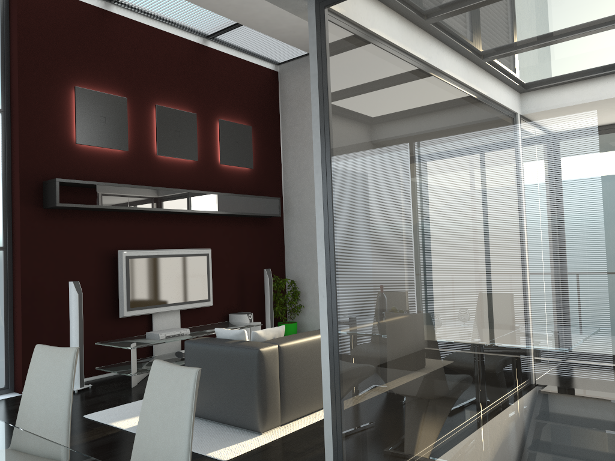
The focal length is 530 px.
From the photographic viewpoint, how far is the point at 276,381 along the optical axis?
13.7ft

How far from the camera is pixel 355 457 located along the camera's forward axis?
103 inches

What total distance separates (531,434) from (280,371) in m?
2.42

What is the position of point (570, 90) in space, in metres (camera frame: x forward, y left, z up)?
(2.02, -0.99, 0.53)

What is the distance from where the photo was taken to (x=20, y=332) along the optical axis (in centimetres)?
566

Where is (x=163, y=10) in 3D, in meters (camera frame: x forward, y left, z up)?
(6.93, 1.88, 2.86)

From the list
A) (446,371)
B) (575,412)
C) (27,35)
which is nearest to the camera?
(575,412)

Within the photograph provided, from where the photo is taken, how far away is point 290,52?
8.59 metres

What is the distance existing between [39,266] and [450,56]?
512cm

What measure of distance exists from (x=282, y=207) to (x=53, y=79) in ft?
13.3

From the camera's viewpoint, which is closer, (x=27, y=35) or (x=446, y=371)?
(x=446, y=371)

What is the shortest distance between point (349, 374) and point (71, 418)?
3.22 m

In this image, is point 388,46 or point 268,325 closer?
point 388,46

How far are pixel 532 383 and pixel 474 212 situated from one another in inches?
28.3

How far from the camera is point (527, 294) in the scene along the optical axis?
2.11 m

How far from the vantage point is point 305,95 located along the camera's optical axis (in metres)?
8.72

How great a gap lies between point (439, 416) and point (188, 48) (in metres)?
6.69

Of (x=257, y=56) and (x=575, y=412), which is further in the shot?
(x=257, y=56)

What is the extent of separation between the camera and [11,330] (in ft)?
18.9

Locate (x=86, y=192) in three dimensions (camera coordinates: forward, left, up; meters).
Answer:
(6.30, 2.61, 0.45)

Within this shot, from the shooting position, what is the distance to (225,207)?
7584 millimetres

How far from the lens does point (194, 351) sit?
177 inches

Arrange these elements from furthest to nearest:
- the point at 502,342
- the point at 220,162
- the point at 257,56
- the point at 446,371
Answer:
the point at 257,56 → the point at 220,162 → the point at 446,371 → the point at 502,342
